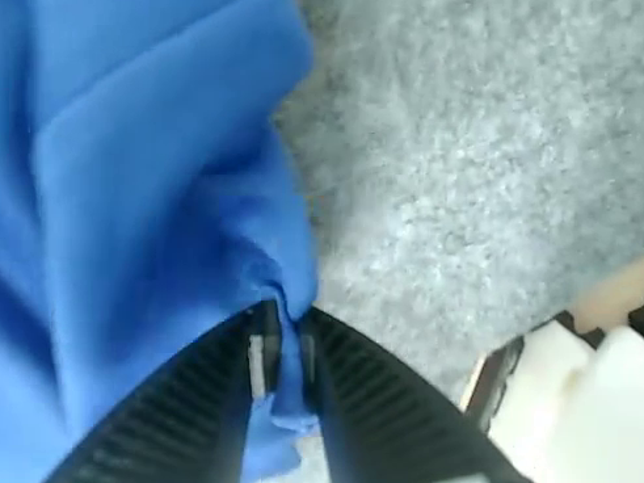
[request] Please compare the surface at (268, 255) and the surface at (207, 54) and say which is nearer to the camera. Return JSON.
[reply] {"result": "surface at (207, 54)"}
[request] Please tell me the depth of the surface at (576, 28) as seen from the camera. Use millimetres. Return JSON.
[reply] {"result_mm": 122}
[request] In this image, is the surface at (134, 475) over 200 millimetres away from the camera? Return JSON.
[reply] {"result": false}
